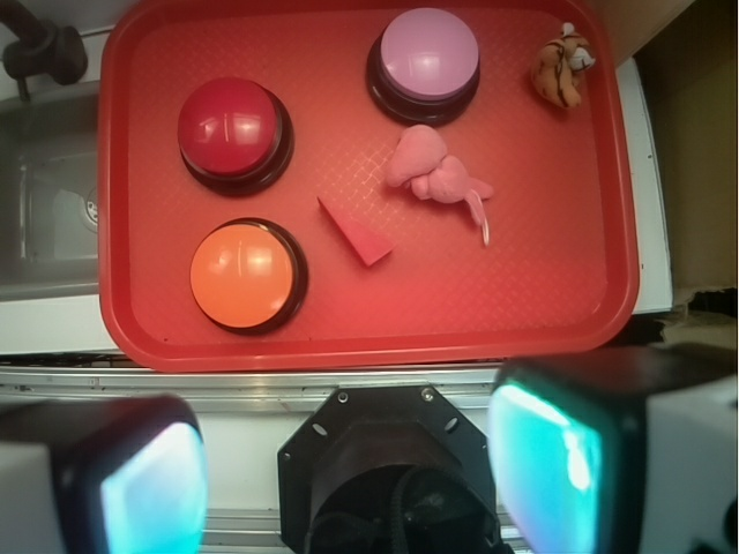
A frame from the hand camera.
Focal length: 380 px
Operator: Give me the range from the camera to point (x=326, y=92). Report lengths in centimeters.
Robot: 29.2 cm
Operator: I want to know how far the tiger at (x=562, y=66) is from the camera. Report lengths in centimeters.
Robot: 26.2 cm
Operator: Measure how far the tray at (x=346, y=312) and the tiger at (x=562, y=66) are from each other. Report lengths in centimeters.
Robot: 23.9 cm
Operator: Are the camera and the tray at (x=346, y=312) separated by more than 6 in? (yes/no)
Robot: yes
